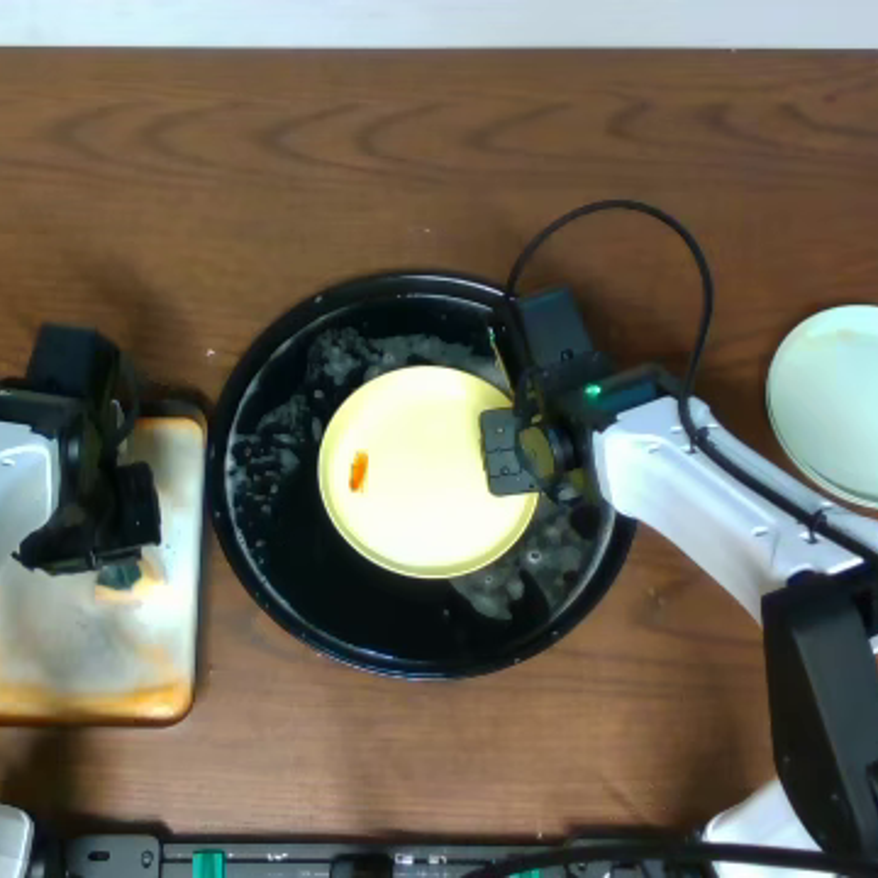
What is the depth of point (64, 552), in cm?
80.3
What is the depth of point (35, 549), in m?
0.808
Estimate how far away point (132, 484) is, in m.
0.813
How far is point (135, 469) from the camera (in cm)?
81.7
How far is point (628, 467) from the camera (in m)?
0.612
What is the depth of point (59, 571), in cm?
81.8
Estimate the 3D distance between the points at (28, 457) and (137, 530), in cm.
21.1
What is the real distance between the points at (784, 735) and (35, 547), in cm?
51.5
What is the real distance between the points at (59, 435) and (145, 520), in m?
0.186
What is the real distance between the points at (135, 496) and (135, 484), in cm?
0.9
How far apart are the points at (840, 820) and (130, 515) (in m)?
0.495
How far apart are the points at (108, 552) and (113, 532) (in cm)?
1.5
